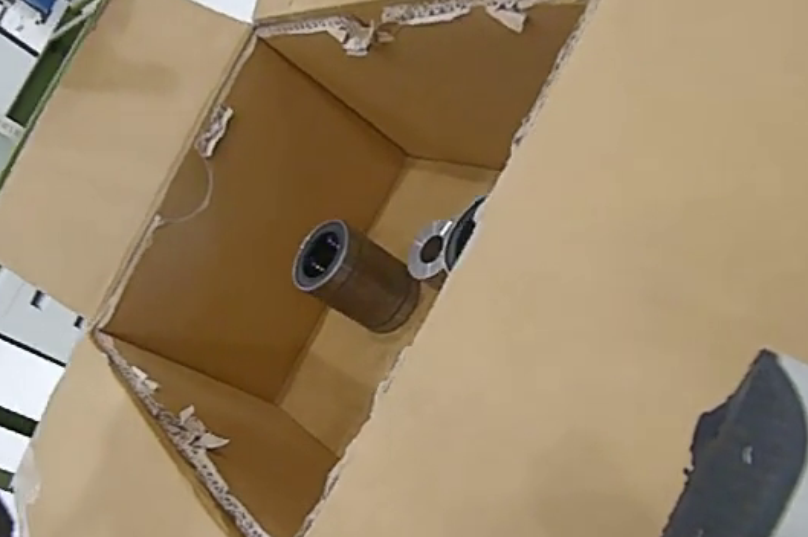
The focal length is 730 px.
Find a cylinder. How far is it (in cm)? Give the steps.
Pixel: (345, 270)
Opposite edges: (338, 310), (376, 244)
Size in pixels = √((376 − 338)² + (310 − 244)²) = 76 px
True size ≈ 4.8 cm
Distance from the camera = focal length × true size / size in pixels = 730 × 4.8 / 76 = 46.1 cm
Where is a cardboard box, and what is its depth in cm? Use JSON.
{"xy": [704, 153], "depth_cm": 17.5}
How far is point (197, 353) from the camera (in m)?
0.520
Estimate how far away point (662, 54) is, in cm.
19.9
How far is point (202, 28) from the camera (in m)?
0.486
